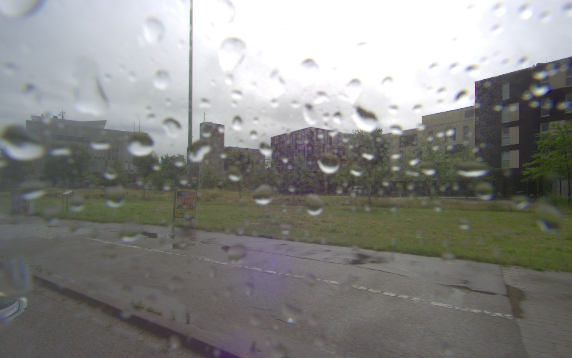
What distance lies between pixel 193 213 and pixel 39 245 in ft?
12.8

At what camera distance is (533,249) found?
6.60 m

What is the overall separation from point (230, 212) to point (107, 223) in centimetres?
548

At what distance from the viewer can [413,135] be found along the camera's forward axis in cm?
6055

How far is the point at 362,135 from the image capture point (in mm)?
21694

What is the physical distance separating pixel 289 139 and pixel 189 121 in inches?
2769

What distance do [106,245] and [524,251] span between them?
364 inches

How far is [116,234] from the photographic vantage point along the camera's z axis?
321 inches

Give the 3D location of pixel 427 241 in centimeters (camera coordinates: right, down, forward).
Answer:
(351, 136, 727)

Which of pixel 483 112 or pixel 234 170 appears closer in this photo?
pixel 234 170

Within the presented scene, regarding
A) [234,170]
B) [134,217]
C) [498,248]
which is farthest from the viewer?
[234,170]

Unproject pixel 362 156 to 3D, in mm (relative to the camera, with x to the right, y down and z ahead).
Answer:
(5736, -2005, 21980)

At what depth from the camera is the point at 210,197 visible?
90.5 ft

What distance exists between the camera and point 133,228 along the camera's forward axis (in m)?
9.28

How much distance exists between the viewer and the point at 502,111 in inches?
1566

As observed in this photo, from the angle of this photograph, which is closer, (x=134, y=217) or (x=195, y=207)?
(x=195, y=207)

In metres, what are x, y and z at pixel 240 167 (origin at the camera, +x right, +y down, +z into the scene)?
(-4.12, -1.50, 26.31)

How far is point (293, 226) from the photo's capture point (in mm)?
10158

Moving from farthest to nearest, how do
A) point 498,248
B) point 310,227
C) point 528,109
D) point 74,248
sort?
point 528,109 → point 310,227 → point 498,248 → point 74,248

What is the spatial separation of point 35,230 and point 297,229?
808cm

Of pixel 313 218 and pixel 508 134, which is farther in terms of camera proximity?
pixel 508 134

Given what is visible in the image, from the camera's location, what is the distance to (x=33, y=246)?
21.3 feet

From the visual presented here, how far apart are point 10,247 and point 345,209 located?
1525 centimetres
